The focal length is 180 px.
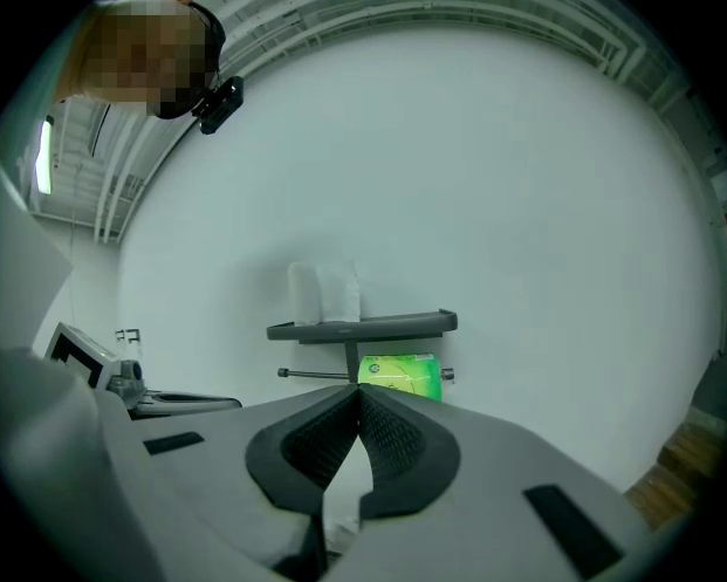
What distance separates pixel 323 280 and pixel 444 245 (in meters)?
0.225

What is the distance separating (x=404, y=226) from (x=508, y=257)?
18.7 cm

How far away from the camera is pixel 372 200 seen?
30.9cm

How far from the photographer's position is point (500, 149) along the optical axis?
0.240 m

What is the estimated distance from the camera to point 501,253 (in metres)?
0.251

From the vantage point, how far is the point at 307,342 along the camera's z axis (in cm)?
34.1

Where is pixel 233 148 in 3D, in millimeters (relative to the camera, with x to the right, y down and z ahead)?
(-476, -528, 456)

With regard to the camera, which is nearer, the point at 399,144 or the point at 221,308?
the point at 399,144

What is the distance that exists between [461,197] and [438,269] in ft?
0.454

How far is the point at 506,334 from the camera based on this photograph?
248 millimetres

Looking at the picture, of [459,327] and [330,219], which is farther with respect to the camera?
[330,219]

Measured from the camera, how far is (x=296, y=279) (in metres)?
0.282

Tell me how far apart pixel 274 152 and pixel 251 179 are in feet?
0.331

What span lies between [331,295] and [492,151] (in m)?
0.422

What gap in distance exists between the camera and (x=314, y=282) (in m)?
0.290

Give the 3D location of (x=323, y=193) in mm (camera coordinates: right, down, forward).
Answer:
(-82, -202, 337)

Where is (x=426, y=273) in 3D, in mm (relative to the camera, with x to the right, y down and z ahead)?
(106, -29, 287)

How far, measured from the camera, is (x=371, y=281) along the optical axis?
30.8 centimetres

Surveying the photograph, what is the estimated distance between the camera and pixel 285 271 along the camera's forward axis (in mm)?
358

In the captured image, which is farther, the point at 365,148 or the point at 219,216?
the point at 219,216

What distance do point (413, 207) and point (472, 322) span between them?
8.70 inches
